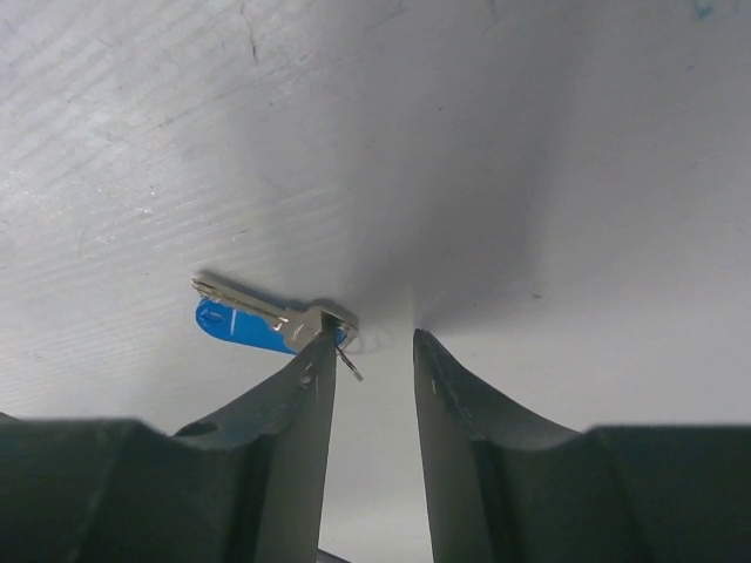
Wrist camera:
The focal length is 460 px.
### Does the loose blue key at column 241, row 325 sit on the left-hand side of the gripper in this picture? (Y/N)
Y

